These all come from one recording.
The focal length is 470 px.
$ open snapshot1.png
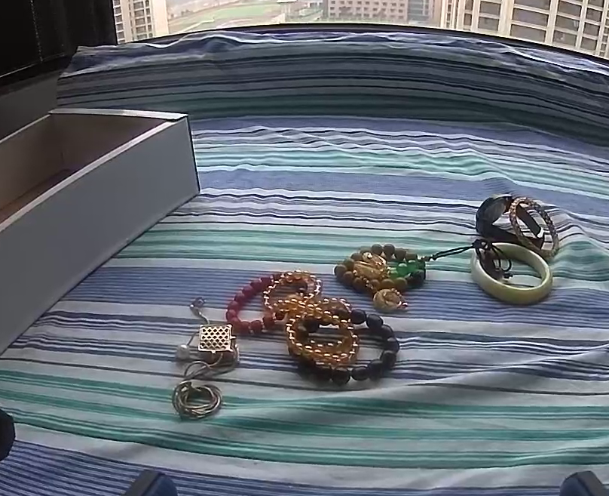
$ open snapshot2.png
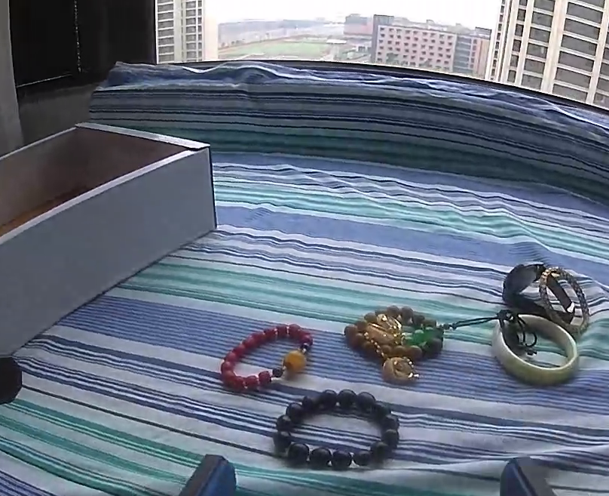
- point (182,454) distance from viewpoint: 27.0cm
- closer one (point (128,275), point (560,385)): point (560,385)
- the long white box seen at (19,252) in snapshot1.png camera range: 35.8cm
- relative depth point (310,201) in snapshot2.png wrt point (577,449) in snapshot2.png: 34.3cm
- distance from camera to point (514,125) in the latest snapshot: 66.2cm
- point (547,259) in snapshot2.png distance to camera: 46.4cm
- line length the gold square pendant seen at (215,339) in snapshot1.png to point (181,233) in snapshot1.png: 17.9cm
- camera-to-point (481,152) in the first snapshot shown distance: 61.6cm
